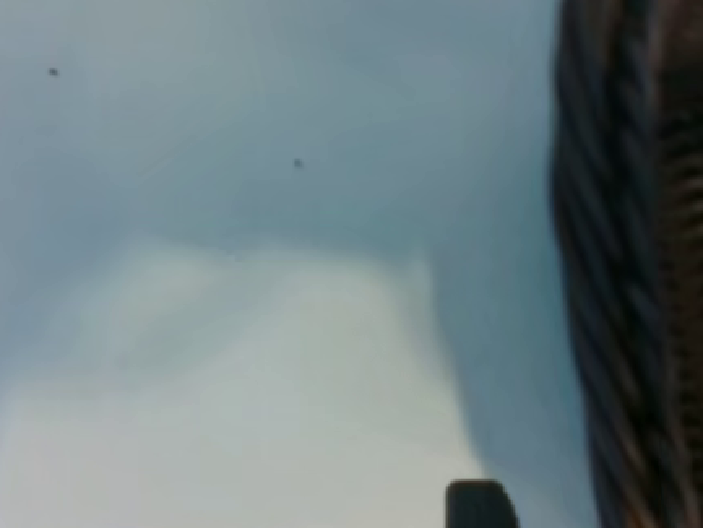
Input: What distance is pixel (307, 527) from the camera at? Tell me briefly.
Output: About 0.210 m from the camera.
Input: What's the camera depth reading for pixel (280, 262)? Tell me briefly.
Output: Its depth is about 0.211 m.
Input: Looking at this photo, what's the depth of pixel (366, 156)? Tell me briefly.
Output: Maybe 0.213 m.
Input: Pixel (530, 299) is less than 0.12 m from camera, true? Return a boolean.
Output: false
Input: What's the camera's distance to pixel (349, 182)? Tell me briefly.
Output: It's 0.212 m away.
Input: Checking: how far is pixel (106, 416) from my camera right now? Tell me briefly.
Output: Somewhere near 0.207 m.
Input: What depth would a depth sensor at the camera report for pixel (372, 452)? Tell me briefly.
Output: That's 0.212 m.
